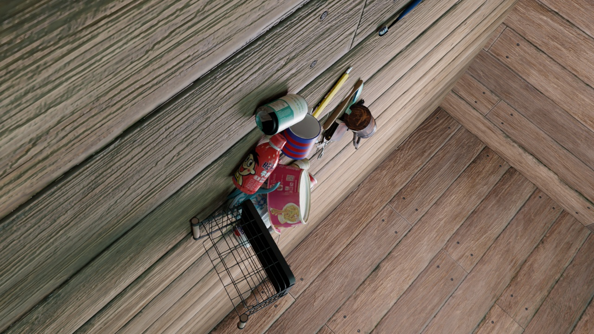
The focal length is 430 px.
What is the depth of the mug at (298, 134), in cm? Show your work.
Edges: (282, 153), (320, 125)
True size across the line of sight: about 10.4 cm
Size in pixels = sqrt((320 - 282)^2 + (153 - 125)^2) = 47 px
Depth = focal length * true size / size in pixels = 430 * 10.4 / 47 = 95.1 cm
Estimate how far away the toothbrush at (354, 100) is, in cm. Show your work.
Edges: (363, 84), (345, 113)
True size across the line of sight: about 9.6 cm
Size in pixels = sqrt((363 - 345)^2 + (113 - 84)^2) = 34 px
Depth = focal length * true size / size in pixels = 430 * 9.6 / 34 = 121.4 cm
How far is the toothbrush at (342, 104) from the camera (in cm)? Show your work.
Edges: (363, 81), (323, 130)
True size across the line of sight: about 16.9 cm
Size in pixels = sqrt((363 - 323)^2 + (130 - 81)^2) = 63 px
Depth = focal length * true size / size in pixels = 430 * 16.9 / 63 = 115.3 cm
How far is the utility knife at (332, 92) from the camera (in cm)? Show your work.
Edges: (351, 66), (313, 116)
True size across the line of sight: about 14.7 cm
Size in pixels = sqrt((351 - 313)^2 + (116 - 66)^2) = 63 px
Depth = focal length * true size / size in pixels = 430 * 14.7 / 63 = 100.3 cm
